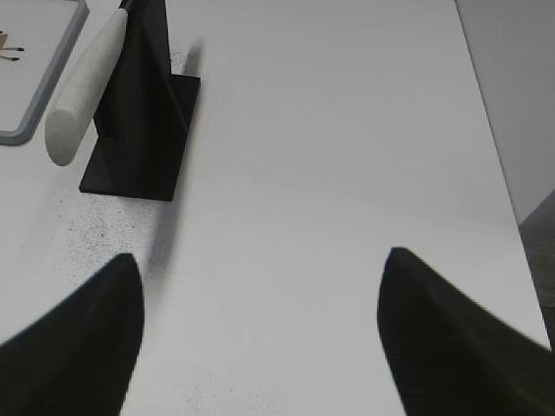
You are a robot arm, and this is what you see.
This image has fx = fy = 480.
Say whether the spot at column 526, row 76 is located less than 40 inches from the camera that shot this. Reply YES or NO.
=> YES
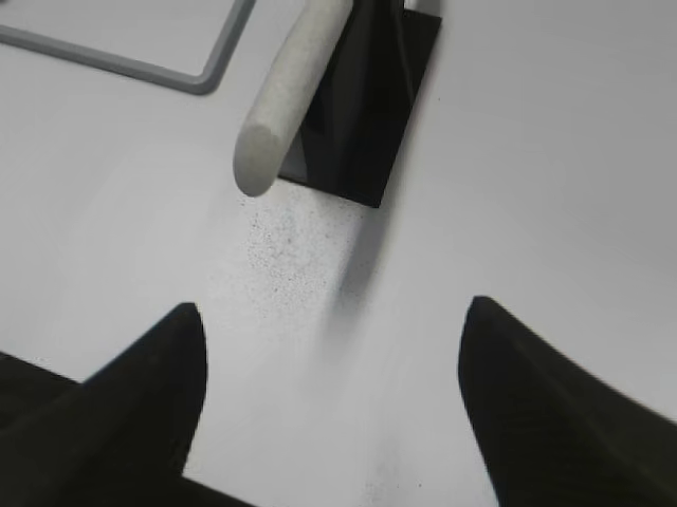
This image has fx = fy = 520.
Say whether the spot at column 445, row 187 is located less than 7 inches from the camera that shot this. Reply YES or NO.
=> NO
